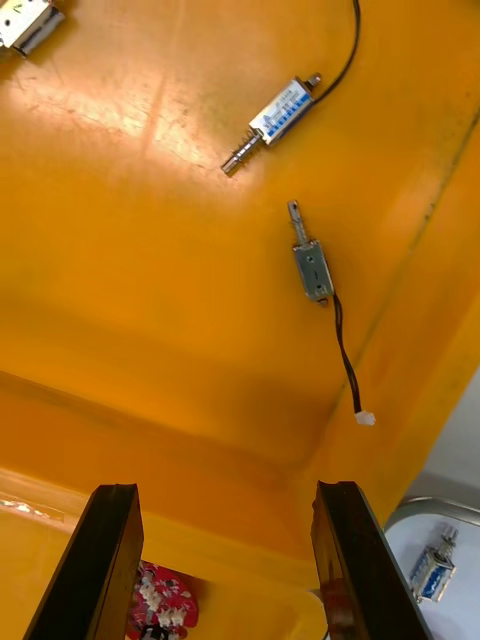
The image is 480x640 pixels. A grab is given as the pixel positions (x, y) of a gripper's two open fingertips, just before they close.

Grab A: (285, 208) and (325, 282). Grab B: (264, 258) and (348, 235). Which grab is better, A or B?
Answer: B

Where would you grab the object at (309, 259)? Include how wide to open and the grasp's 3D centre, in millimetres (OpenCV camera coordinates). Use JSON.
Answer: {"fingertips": [[273, 259], [338, 237]], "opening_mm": 36, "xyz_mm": [40, -33, 210]}

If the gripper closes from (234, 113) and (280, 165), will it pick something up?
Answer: Yes

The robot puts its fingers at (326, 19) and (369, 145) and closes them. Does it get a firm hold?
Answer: No

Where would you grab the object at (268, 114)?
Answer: [[238, 105], [287, 162]]

